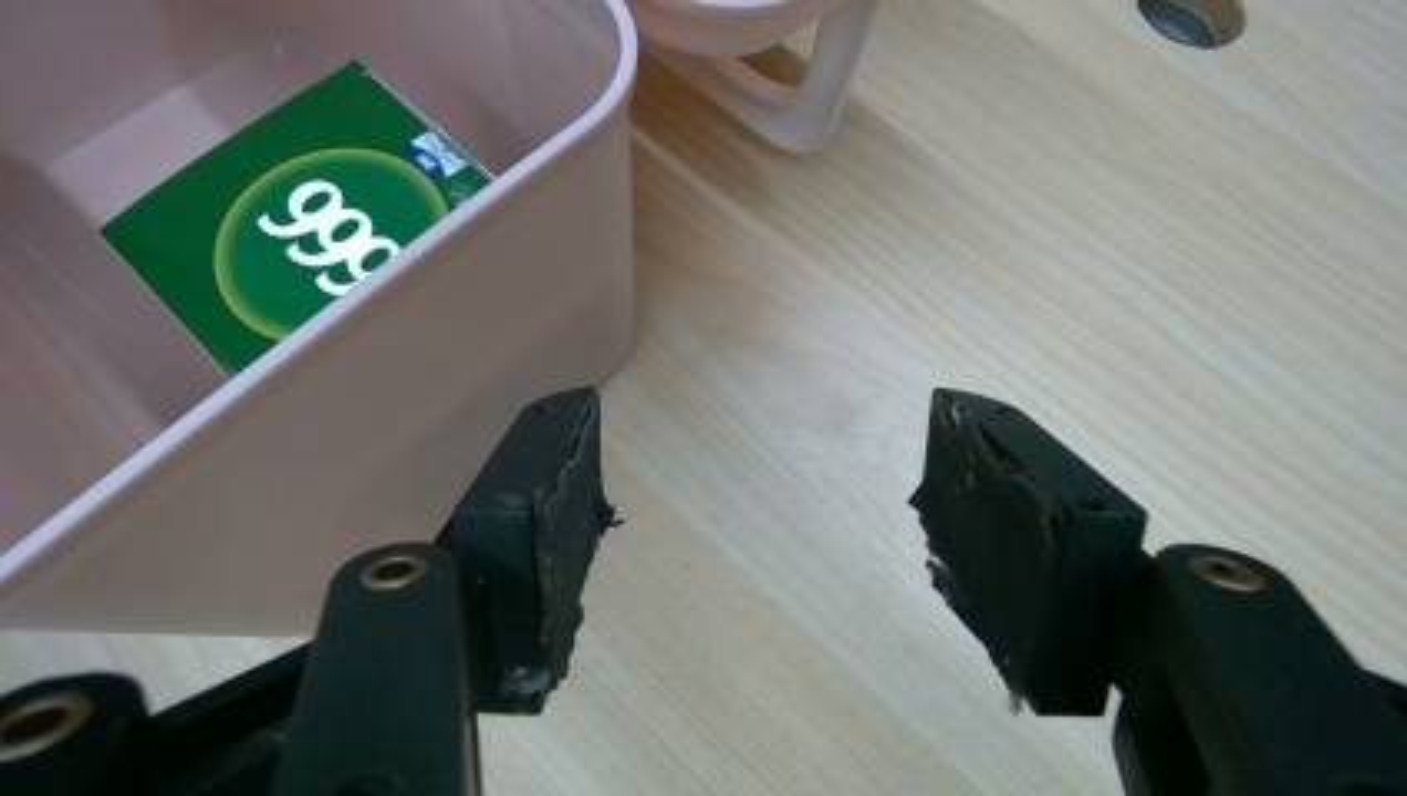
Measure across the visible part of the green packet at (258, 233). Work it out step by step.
Real size ≈ 7.3 cm
Edge pixels: (166, 303), (416, 116)
Apparent size = √((416 - 166)² + (303 - 116)²) = 312 px
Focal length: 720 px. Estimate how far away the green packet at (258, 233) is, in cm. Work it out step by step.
Distance = focal length × real size / apparent size = 720 × 7.3 / 312 = 16.8 cm
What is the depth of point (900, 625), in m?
0.221
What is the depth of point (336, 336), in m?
0.112
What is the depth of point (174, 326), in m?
0.239
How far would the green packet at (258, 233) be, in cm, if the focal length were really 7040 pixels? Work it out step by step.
Distance = focal length × real size / apparent size = 7040 × 7.3 / 312 = 164.7 cm
